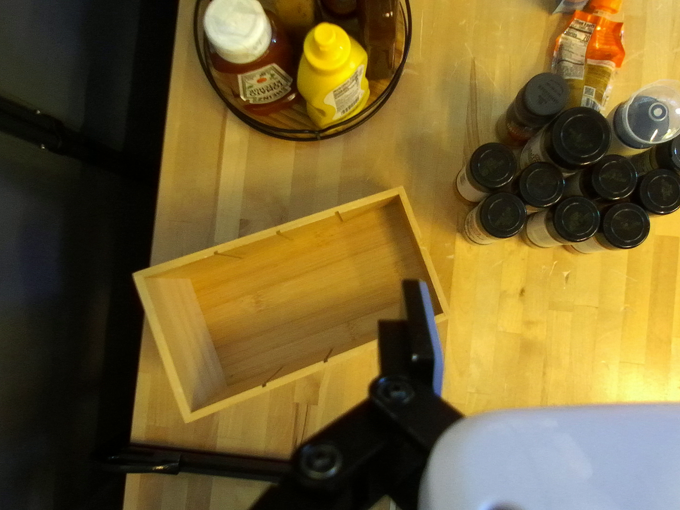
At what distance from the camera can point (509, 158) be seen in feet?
1.53

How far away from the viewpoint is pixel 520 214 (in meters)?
0.45

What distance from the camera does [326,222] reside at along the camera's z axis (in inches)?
20.80

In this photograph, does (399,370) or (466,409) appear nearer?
(399,370)

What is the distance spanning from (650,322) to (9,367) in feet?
2.44

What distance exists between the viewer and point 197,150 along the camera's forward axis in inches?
23.61

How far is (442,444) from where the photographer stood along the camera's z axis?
7.7 centimetres

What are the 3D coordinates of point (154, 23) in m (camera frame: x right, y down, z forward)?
(-0.300, -0.376, 0.824)

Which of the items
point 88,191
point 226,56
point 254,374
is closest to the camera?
point 226,56

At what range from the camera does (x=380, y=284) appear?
568mm

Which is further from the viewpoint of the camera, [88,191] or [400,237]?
[88,191]

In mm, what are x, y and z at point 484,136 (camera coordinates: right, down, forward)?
(169, -138, 576)

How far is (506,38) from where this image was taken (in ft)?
1.90

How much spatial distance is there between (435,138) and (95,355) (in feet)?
1.89

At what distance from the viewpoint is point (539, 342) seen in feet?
1.83

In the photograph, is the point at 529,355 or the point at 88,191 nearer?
the point at 529,355

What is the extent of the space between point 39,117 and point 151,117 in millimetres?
213

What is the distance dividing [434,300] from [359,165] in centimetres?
18.4

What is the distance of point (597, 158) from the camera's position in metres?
0.45

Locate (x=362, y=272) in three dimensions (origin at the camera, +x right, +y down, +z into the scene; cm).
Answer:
(2.6, 2.0, 57.0)

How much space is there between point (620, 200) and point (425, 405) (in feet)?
1.46

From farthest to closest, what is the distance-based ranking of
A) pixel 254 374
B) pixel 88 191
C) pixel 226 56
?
pixel 88 191
pixel 254 374
pixel 226 56

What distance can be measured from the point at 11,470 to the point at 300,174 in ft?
1.60
